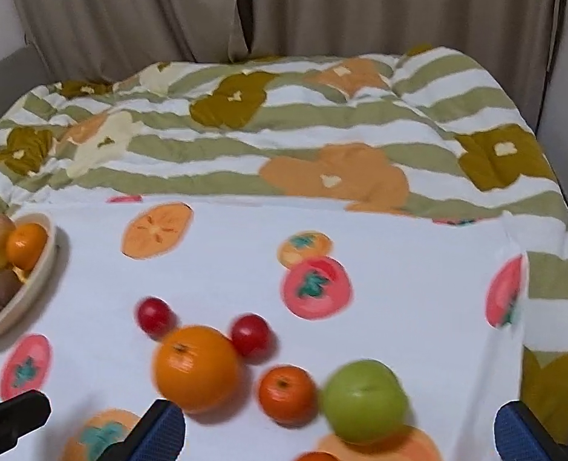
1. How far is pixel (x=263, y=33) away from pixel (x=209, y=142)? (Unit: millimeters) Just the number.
576
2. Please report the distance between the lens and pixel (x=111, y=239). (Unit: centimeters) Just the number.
40
